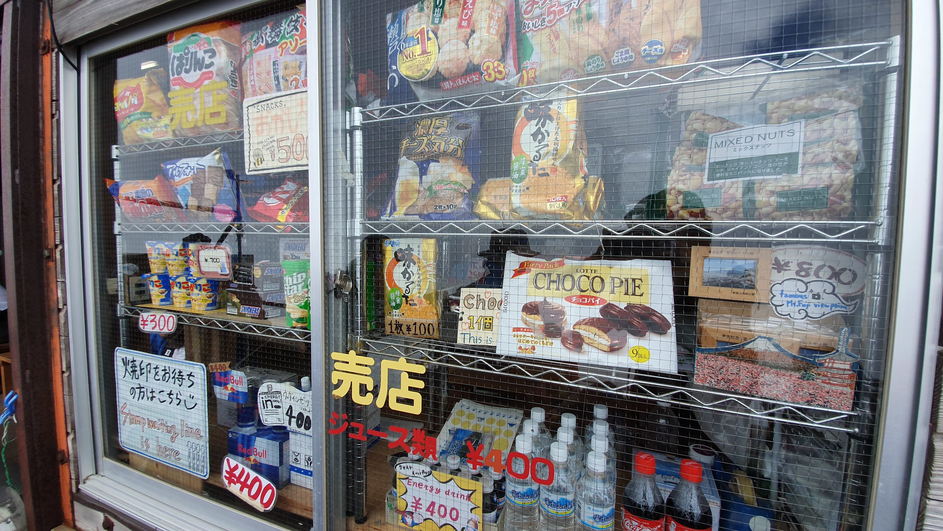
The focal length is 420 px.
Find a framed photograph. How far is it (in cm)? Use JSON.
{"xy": [731, 273], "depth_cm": 64.7}
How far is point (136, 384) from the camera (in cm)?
101.6
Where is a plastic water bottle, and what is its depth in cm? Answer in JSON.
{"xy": [520, 491], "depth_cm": 72.5}
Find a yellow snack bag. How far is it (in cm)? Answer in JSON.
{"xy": [410, 287], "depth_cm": 81.1}
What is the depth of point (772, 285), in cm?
62.6
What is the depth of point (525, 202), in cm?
72.6
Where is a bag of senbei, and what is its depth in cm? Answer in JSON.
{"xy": [552, 164], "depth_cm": 71.1}
